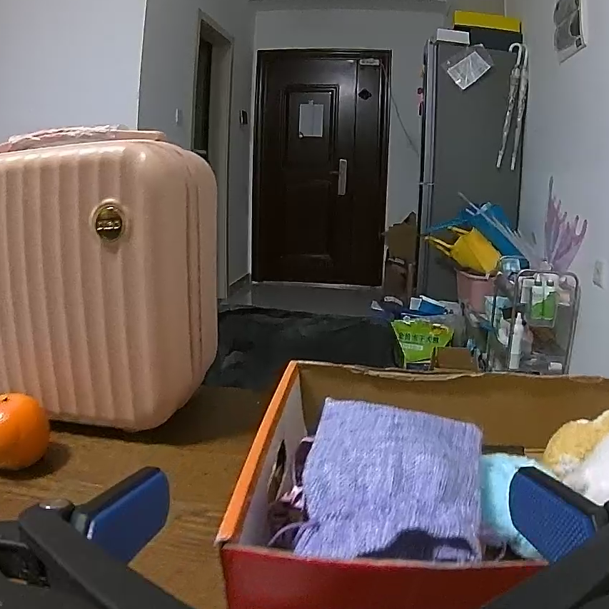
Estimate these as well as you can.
### Between the pink ribbed suitcase at (59, 274) and the purple knit cloth at (388, 477), which one has the shorter length in reality?
purple knit cloth

### Say right or left: which way should the pink ribbed suitcase at (59, 274) move to be centred horizontally in this photo?
right

### Hey, can you tell me whether the purple knit cloth at (388, 477) is closer to the camera or farther from it than the pink ribbed suitcase at (59, 274)?
closer

### On the screen, which way vertically is the orange at (12, 425) from the pink ribbed suitcase at (59, 274)? Up or down?
down

### Which is it for the orange at (12, 425) to reach the purple knit cloth at (388, 477): farther from the camera, or closer to it?
closer

### From the camera's view, does the pink ribbed suitcase at (59, 274) sit to the right or to the left of the purple knit cloth at (388, 477)?
left

